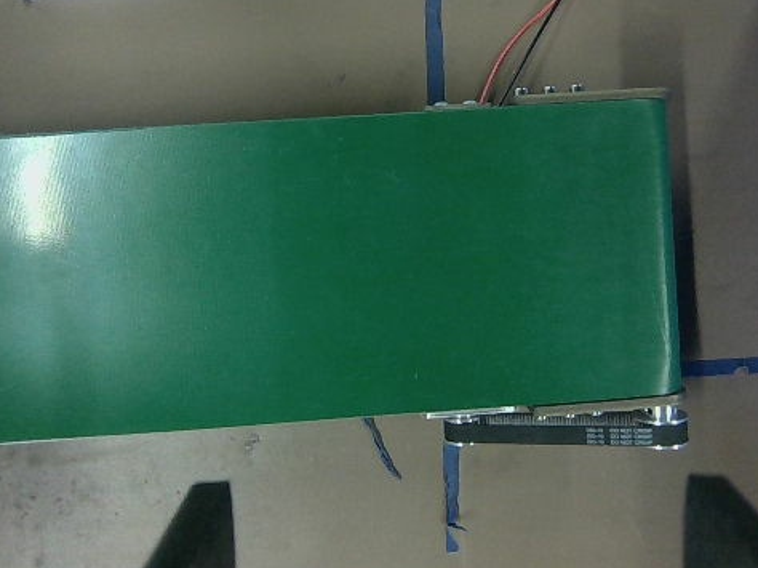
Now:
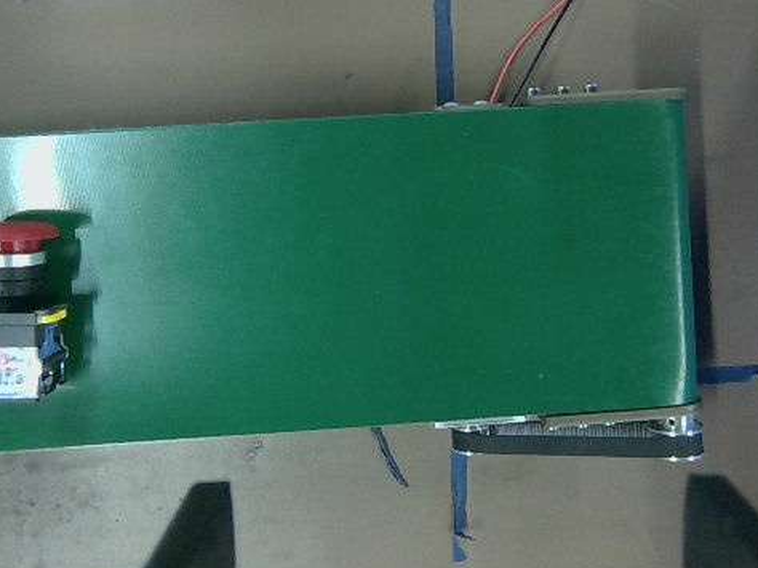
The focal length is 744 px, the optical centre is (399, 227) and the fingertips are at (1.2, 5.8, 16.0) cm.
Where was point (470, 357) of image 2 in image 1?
[460, 349]
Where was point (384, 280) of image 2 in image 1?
[374, 275]
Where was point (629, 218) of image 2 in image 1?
[613, 215]
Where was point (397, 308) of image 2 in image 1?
[387, 301]
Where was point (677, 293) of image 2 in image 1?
[661, 287]
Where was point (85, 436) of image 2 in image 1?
[76, 428]
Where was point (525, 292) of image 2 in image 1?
[512, 285]
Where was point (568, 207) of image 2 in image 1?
[555, 203]
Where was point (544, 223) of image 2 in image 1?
[531, 219]
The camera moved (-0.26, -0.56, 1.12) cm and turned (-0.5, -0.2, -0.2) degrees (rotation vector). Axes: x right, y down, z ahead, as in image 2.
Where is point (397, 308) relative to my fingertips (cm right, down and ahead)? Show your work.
In image 1: (387, 301)
Lens distortion: small
Without the rotation = (387, 301) rotated by (0.5, 0.2, 0.2) degrees = (389, 294)
Shift in y = 294 − 308 = -14 px
Pixels from centre = 294 − 227 = 67 px
Depth = (focal length × move down − pixels from centre × move ahead) / shift = (744 × (-0.56) − 67 × 1.12) / (-14) = (-416.64 − 75.04) / (-14) = -491.68 / (-14) = 35.1 cm
Right of the camera = (x − centre x) × depth / focal length = (397 − 399) × 35.1 / 744 = -0.1 cm
Down from the camera = (y − centre y) × depth / focal length = (308 − 227) × 35.1 / 744 = 3.8 cm
From the fingertips = (right, down, depth) − fingertips = (-0.1, 3.8, 35.1) − (1.2, 5.8, 16.0) = (-1.3, -2.0, 19.1) cm
Is that point where the fingertips would close? no
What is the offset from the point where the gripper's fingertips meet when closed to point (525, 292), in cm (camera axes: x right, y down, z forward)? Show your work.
In image 1: (512, 285)
Lens distortion: small
Without the rotation = (512, 285) rotated by (0.5, 0.2, 0.2) degrees = (514, 279)
Shift in y = 279 − 292 = -13 px
Pixels from centre = 279 − 227 = 52 px
Depth = (focal length × move down − pixels from centre × move ahead) / shift = (744 × (-0.56) − 52 × 1.12) / (-13) = (-416.64 − 58.24) / (-13) = -474.88 / (-13) = 36.5 cm
Right of the camera = (x − centre x) × depth / focal length = (525 − 399) × 36.5 / 744 = 6.2 cm
Down from the camera = (y − centre y) × depth / focal length = (292 − 227) × 36.5 / 744 = 3.2 cm
From the fingertips = (right, down, depth) − fingertips = (6.2, 3.2, 36.5) − (1.2, 5.8, 16.0) = (5.0, -2.6, 20.5) cm
Is that point where the fingertips would close? no
